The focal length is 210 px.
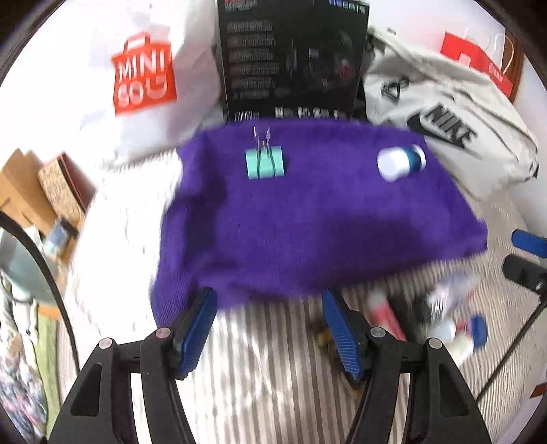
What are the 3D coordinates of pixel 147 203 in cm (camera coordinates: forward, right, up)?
(22.4, -15.1, 4.2)

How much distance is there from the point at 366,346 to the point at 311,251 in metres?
0.117

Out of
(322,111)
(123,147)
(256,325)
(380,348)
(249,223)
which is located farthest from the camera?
(322,111)

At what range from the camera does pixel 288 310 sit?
0.158 metres

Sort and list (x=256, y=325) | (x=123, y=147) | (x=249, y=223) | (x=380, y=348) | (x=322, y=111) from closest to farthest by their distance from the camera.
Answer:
(x=380, y=348) < (x=256, y=325) < (x=249, y=223) < (x=123, y=147) < (x=322, y=111)

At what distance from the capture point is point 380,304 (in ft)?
0.495

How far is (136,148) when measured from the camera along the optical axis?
23.7 centimetres

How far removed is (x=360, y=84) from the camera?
268mm

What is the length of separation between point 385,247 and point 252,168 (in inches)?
6.40

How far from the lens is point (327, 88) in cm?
25.8

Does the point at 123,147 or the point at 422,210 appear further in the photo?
the point at 123,147

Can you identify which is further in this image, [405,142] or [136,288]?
[405,142]

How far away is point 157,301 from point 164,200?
147mm

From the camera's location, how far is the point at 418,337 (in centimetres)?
12.4

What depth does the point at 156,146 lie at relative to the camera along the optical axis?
0.248m

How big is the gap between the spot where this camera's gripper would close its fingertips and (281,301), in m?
0.035

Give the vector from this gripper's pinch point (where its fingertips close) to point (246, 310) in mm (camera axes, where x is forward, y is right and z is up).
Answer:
(28, -18, -23)

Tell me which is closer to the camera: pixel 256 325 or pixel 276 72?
pixel 256 325

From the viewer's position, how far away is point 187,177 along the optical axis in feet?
0.624

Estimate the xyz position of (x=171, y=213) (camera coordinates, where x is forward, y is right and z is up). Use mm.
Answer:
(159, -81, 19)

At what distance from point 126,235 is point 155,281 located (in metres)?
0.121

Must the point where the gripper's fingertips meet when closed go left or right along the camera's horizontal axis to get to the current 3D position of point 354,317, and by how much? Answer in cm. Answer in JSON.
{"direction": "right", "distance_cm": 3.7}

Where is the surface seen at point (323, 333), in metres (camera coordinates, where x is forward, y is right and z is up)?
(0.142, 0.040, -0.072)

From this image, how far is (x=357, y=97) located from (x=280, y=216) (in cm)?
30.0

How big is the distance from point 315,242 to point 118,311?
0.201 meters

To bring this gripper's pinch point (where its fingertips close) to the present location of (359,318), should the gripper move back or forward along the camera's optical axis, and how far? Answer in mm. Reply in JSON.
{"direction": "back", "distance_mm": 50}

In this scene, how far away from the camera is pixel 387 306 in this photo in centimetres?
14.7
